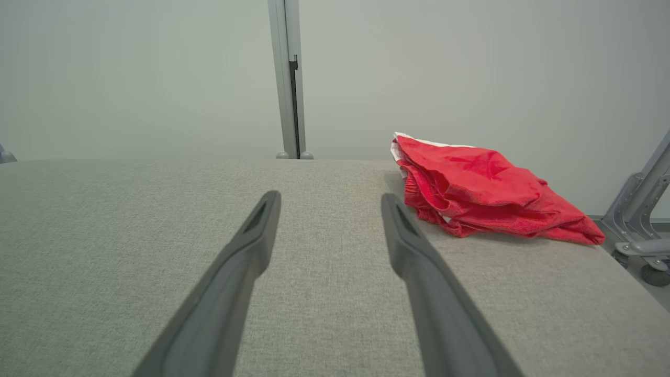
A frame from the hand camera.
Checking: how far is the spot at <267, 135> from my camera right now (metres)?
0.727 m
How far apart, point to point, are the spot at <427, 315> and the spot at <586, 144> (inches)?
36.4 in
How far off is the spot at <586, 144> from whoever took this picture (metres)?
0.681 m
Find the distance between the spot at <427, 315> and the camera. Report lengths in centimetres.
6.4 cm
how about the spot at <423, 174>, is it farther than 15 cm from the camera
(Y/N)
Y
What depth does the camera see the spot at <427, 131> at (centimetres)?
69.7 cm
